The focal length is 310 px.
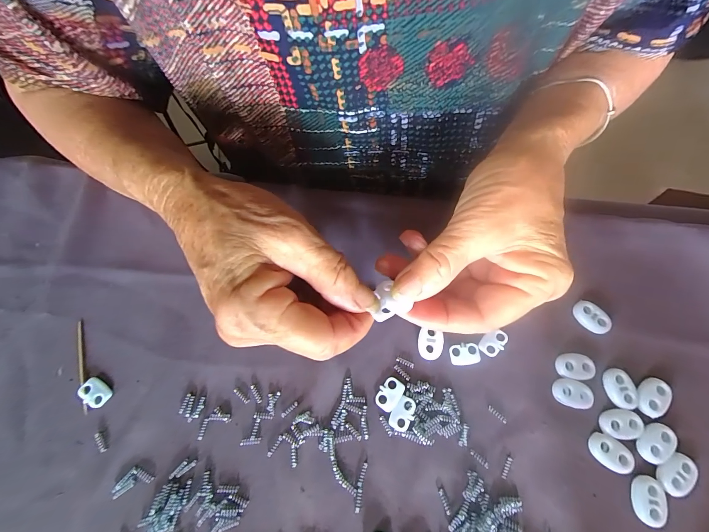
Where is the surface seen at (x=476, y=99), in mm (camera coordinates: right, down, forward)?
(75, -103, 189)

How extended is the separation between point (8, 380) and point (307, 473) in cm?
19.6

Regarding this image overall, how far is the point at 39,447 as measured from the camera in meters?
0.182

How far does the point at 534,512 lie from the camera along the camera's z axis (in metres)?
0.166

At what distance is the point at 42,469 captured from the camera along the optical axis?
0.179m

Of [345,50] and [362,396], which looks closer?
[345,50]

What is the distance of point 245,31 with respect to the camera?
168 mm

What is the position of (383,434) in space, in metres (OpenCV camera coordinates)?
(0.017, 0.099, 0.179)

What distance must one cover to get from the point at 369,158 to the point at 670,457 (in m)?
0.258

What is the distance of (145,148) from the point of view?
0.169m

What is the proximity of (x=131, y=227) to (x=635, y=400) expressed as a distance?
352 mm

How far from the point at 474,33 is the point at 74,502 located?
1.096 ft

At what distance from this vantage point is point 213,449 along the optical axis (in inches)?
7.07

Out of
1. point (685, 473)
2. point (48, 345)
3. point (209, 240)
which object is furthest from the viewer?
point (48, 345)

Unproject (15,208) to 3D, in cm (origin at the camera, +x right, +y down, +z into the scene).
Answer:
(-25.7, -4.3, 23.1)

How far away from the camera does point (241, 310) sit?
0.125m

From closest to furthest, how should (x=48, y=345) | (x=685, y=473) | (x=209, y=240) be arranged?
(x=209, y=240), (x=685, y=473), (x=48, y=345)

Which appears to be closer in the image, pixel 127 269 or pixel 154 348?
pixel 154 348

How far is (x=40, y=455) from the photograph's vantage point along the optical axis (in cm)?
18.1

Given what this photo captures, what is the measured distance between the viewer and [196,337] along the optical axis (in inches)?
7.93

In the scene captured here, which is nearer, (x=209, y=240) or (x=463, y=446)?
(x=209, y=240)

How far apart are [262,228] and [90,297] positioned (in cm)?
16.5

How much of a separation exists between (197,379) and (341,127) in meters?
0.191
